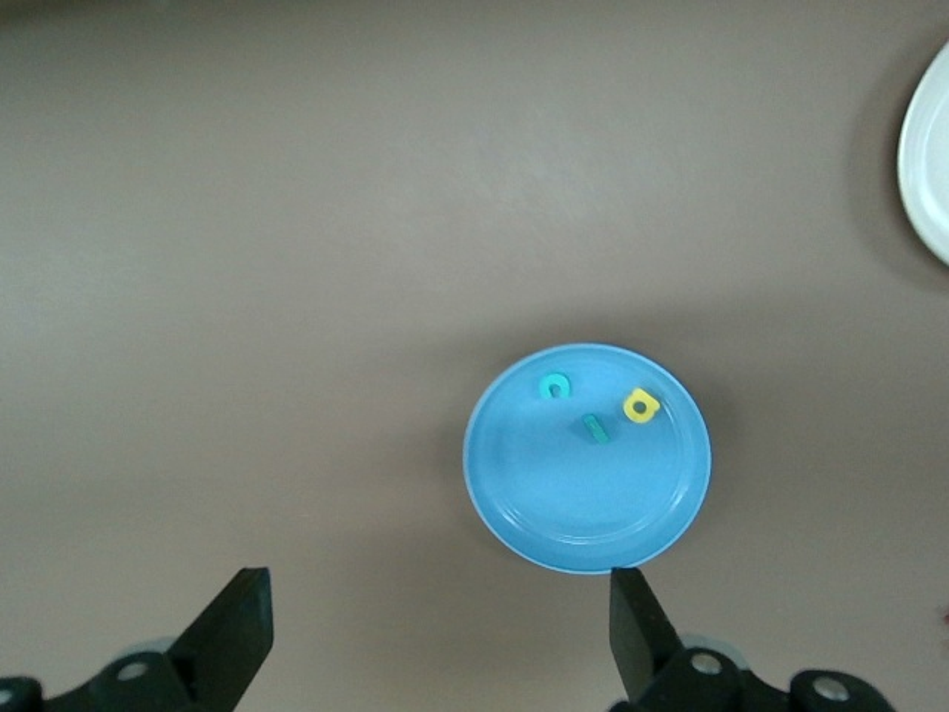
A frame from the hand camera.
Operator: Would the gripper have to move left or right to meet the blue plate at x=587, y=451?
Robot: right
Operator: how far till the fingertips are even with the blue plate
Measure in m. Roughly is fine. Just the number.
Robot: 0.31
